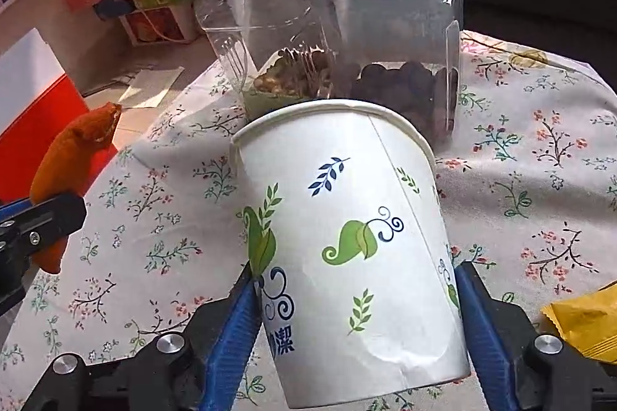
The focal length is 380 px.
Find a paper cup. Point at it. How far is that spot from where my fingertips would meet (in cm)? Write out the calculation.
Where the fingertips would meet: pixel (365, 282), depth ≈ 12.9 cm
Paper cup: pixel (349, 253), depth ≈ 9.0 cm
Forward = object depth − fingertip depth = 9.0 − 12.9 = -3.9 cm
Right of the fingertips ≈ -0.4 cm
Down from the fingertips ≈ -1.8 cm
Distance = √(forward² + right² + down²) = √((-3.9)² + (-0.4)² + (-1.8)²) = 4.3 cm
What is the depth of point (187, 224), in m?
0.281
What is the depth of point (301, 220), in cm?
9.4
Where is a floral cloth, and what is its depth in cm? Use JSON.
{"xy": [556, 197], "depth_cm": 24.6}
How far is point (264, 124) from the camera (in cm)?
10.7
